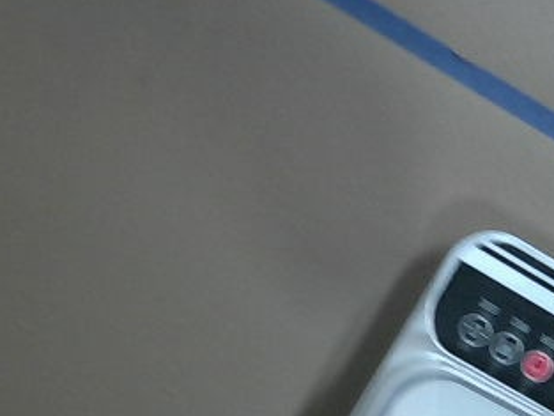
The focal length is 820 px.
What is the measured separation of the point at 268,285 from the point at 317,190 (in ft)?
0.137

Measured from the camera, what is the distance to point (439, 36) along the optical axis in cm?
32.1

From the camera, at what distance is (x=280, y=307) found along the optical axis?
0.320 metres

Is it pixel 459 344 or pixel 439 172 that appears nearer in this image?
pixel 459 344

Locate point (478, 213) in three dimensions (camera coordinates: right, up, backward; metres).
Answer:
(0.080, -0.002, -0.321)

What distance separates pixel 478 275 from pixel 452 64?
84 millimetres

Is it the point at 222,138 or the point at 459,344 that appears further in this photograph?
the point at 222,138

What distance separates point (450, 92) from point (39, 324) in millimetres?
180

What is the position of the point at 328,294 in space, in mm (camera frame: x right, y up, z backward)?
(20, -34, -320)

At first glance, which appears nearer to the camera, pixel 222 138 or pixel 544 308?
pixel 544 308

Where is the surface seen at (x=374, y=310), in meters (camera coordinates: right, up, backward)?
(0.038, -0.040, -0.321)

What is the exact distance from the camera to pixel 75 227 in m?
0.318

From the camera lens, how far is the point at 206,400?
1.048 ft

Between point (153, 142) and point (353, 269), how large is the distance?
9.0cm

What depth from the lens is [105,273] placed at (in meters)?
0.318

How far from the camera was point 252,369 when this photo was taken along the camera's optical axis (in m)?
0.320

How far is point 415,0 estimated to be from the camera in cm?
32.1

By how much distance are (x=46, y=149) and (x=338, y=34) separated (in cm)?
11.8

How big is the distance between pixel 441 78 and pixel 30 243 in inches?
6.62

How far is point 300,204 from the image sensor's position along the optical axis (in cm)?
32.0

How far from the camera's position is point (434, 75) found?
0.320 meters
